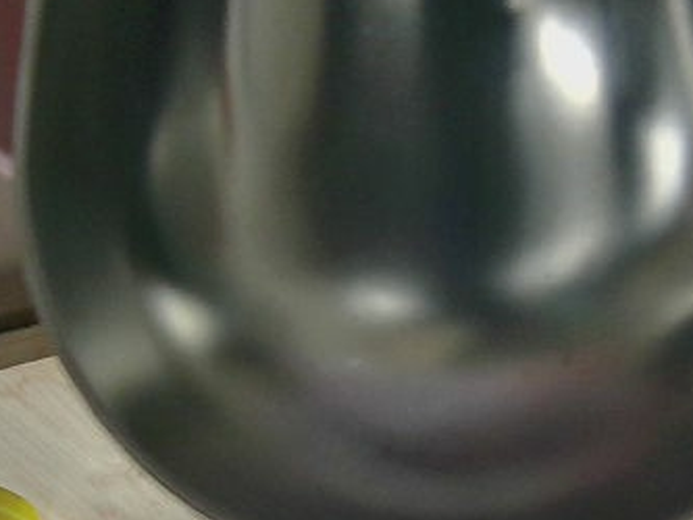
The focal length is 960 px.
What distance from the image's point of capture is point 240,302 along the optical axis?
11.1 centimetres

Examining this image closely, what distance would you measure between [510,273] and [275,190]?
2.8cm

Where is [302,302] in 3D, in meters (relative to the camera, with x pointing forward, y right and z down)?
(0.108, -0.005, 0.005)

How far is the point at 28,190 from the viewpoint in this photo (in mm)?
122

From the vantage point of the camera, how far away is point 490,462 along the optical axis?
0.352 ft

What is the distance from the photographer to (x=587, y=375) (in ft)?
0.353

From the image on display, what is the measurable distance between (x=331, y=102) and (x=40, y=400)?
0.782 ft

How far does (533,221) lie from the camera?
10.6 centimetres

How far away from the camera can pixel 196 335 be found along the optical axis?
11.3 cm

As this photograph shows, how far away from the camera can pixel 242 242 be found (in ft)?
0.360

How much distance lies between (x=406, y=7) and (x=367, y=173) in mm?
18

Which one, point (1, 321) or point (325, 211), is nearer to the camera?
point (325, 211)

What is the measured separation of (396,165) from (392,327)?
0.058 ft

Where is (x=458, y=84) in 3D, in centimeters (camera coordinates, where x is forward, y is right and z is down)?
(10.6, 1.2, -1.9)

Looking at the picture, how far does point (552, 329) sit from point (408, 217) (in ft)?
0.067

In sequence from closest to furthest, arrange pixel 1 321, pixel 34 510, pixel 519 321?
pixel 519 321
pixel 1 321
pixel 34 510

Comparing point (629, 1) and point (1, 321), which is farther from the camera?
point (1, 321)

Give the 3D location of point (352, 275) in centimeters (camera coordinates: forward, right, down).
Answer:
(10.7, 0.1, 0.2)

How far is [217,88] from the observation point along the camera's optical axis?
0.110 m

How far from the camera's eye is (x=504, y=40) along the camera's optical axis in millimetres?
106

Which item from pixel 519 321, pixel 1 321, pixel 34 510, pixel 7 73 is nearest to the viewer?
pixel 519 321

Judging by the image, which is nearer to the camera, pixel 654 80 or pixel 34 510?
pixel 654 80

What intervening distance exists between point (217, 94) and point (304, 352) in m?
0.031
